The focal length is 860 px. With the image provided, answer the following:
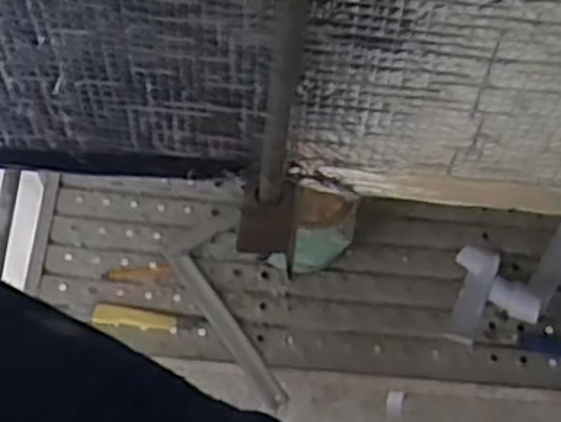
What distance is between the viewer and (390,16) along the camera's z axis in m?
0.306

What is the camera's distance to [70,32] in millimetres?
323

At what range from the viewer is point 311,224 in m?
1.374

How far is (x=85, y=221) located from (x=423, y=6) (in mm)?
1260

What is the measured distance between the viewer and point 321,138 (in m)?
0.368

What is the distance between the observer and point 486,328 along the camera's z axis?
1.441 m

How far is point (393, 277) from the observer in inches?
58.73

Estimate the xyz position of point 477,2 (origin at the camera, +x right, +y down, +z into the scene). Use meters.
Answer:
(0.065, -0.069, 0.296)

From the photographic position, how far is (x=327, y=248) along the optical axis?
1414 mm

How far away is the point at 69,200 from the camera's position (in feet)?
4.974

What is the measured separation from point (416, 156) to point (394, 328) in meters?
1.121

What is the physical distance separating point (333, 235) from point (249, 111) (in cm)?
104.6

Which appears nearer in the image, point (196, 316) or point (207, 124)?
point (207, 124)

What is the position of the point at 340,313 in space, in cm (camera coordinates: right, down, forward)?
(10.2, 17.4, 146.7)

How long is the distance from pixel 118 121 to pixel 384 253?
3.821 feet

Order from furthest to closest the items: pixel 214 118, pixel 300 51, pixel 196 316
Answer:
pixel 196 316, pixel 214 118, pixel 300 51

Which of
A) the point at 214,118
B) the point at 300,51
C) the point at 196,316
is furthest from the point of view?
the point at 196,316

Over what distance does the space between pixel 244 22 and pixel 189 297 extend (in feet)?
3.834

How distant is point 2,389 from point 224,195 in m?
1.245

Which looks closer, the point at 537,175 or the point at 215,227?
the point at 537,175

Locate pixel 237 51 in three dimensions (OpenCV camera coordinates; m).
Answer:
(-0.016, -0.060, 0.326)

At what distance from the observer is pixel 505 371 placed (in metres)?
1.421

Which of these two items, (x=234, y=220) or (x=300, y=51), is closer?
(x=300, y=51)
